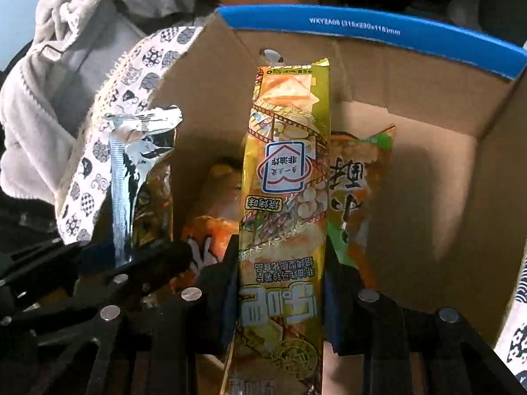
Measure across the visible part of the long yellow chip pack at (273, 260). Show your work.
Actual size ~ 3.3 cm
Edge pixels: (238, 258), (325, 264)
Size in pixels = sqrt((325 - 238)**2 + (264 - 258)**2) = 87 px
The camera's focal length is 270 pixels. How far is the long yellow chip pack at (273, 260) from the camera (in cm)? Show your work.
Depth = focal length * actual size / size in pixels = 270 * 3.3 / 87 = 10.2 cm
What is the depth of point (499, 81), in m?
0.116
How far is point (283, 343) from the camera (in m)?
0.086
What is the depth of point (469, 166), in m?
0.182
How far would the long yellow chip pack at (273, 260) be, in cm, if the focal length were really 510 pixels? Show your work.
Depth = focal length * actual size / size in pixels = 510 * 3.3 / 87 = 19.3 cm
